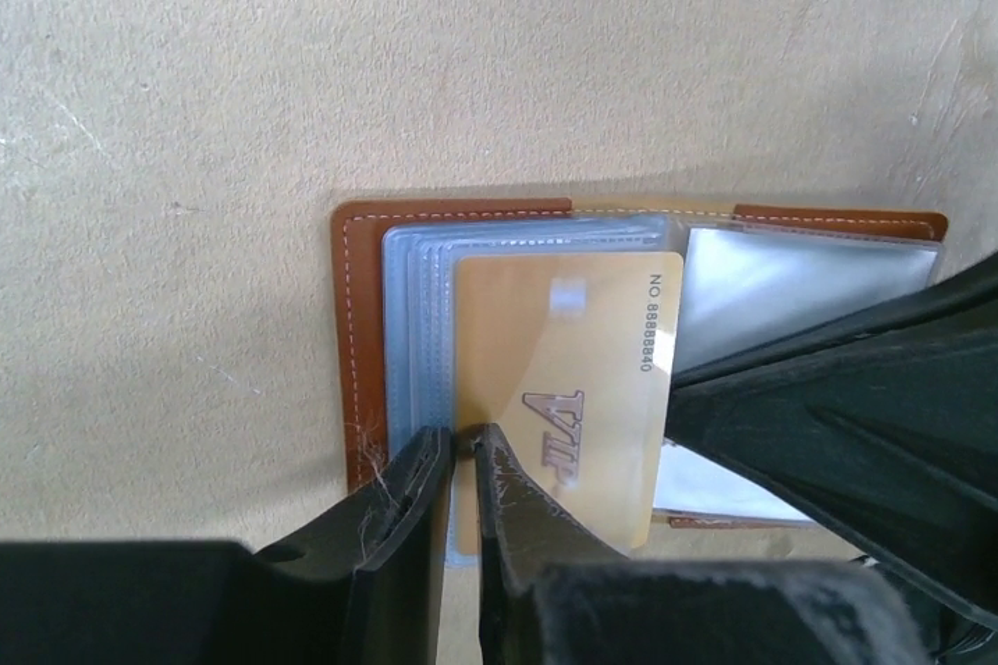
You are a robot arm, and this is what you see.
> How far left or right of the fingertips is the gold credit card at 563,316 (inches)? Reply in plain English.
1.0 inches right to line up with the gold credit card.
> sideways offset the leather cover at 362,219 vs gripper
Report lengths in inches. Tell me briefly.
0.9 inches left, more or less.
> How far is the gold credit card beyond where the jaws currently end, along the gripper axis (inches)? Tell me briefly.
About 0.8 inches.
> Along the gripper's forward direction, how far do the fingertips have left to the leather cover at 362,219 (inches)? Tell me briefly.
Looks like 1.2 inches.
